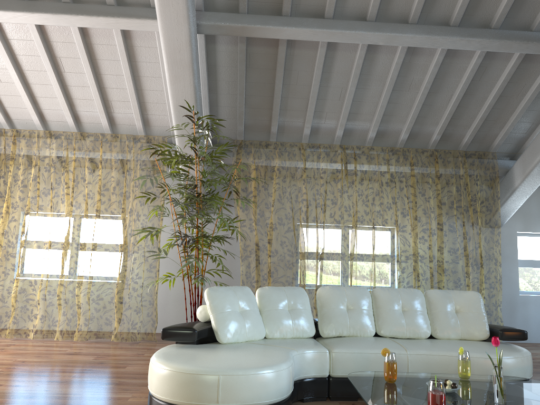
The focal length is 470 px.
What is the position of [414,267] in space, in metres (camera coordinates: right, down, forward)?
(4.45, 1.98, 14.37)

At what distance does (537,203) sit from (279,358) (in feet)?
19.1

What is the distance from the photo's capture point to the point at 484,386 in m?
2.66

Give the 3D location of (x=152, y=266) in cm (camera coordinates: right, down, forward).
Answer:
(-322, 174, 1283)

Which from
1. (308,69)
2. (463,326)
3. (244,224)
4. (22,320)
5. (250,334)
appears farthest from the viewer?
(22,320)

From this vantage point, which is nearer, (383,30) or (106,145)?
(383,30)

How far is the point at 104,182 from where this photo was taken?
534 inches

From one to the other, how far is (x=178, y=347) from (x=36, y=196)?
1235 cm

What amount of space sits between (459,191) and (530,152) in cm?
595

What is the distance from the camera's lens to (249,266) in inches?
470

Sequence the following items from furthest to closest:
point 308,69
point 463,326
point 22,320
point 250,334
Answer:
1. point 22,320
2. point 308,69
3. point 463,326
4. point 250,334

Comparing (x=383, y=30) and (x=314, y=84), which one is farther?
(x=314, y=84)

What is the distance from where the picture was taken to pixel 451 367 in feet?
11.2

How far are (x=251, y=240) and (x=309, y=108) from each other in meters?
6.81

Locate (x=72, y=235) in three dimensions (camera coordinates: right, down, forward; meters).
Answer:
(-5.67, 0.95, 13.42)

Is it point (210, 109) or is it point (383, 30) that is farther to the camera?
point (210, 109)

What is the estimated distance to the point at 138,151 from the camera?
42.3ft

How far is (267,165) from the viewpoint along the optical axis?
39.0 feet

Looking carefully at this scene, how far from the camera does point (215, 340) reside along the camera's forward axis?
3.59m

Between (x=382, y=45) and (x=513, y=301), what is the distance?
14.2 ft

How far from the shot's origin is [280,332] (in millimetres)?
3705

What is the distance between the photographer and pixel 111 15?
4.46 meters

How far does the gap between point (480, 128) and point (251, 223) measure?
7.13m
